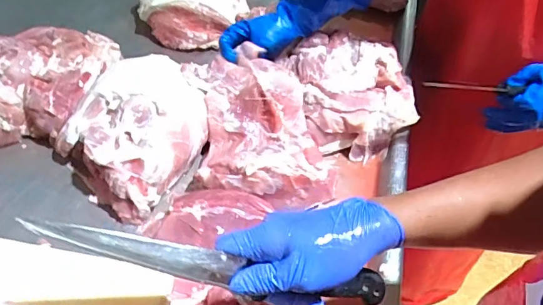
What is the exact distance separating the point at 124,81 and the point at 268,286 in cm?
47.6

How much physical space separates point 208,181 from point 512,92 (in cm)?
52.6

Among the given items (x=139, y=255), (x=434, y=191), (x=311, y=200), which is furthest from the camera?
(x=311, y=200)

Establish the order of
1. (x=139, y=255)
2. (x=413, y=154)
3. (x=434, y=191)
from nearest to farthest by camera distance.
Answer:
(x=139, y=255)
(x=434, y=191)
(x=413, y=154)

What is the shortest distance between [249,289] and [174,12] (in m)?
0.69

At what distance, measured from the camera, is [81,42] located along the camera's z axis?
817 millimetres

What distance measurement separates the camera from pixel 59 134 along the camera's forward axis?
0.72m

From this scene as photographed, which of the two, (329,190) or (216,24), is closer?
(329,190)

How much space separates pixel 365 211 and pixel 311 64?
0.44 meters

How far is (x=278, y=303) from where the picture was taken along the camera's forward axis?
381 millimetres

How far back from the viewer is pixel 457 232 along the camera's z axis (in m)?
0.38

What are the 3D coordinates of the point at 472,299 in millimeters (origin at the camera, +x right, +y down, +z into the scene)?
(664, 486, 1488)

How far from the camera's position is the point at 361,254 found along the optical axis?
35.1cm

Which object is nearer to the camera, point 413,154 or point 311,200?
point 311,200

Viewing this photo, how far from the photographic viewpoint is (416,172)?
3.169ft

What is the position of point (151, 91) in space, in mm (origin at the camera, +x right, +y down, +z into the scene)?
(-188, -95, 704)

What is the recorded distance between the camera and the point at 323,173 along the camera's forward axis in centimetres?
68.0

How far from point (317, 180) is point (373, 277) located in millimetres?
278

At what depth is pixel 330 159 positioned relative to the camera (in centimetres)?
78.3

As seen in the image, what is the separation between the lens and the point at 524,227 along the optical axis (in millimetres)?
386

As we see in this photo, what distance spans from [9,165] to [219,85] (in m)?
0.36

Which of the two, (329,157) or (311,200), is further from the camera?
(329,157)

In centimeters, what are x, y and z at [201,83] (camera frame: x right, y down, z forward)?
(-11.7, -11.5, 74.9)
